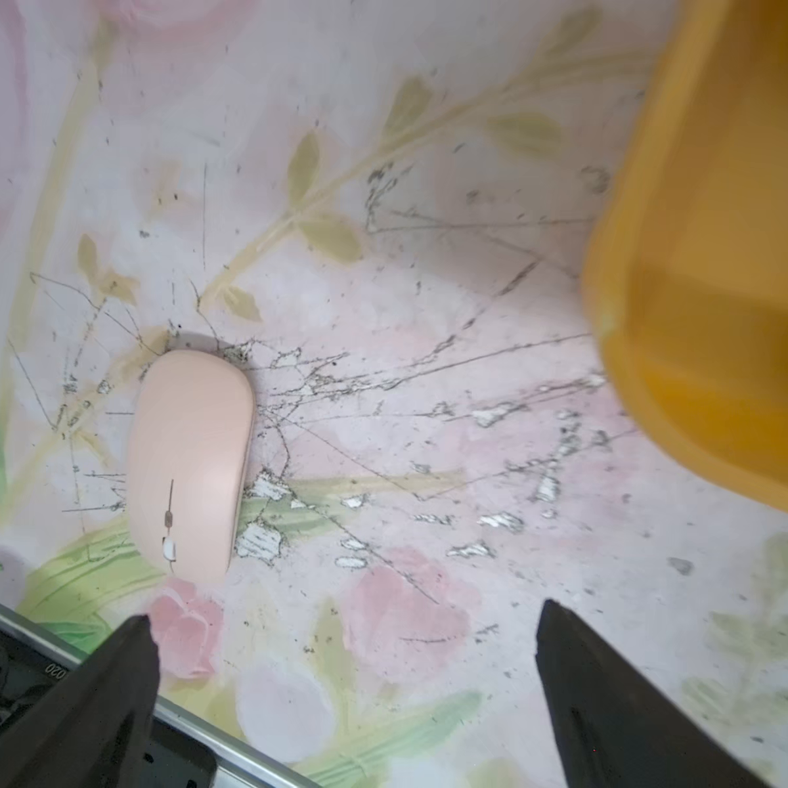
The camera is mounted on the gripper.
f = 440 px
Say the move that gets the fingers lined up with the yellow bin seen at (777, 162). A rough figure will do. Don't use digits.
Answer:
right fourteen centimetres and up eight centimetres
How much approach distance remains between the fingertips and the yellow bin seen at (777, 162)? A rough figure will do. Don't use digits.
Answer:
nine centimetres
